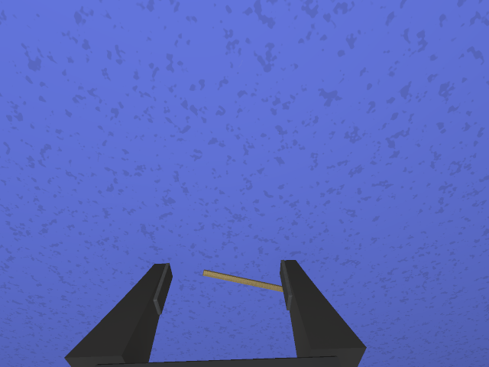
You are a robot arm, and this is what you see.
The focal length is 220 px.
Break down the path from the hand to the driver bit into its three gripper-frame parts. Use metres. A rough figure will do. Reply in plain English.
0.01 m right, 0.01 m down and 0.00 m back, relative to the hand.

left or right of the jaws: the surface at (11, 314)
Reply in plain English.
For the surface at (11, 314), it's left.

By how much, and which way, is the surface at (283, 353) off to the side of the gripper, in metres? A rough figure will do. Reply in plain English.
Just about 0.04 m right.

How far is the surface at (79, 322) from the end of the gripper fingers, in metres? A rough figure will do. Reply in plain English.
0.13 m, roughly.

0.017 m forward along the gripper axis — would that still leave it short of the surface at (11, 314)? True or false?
False

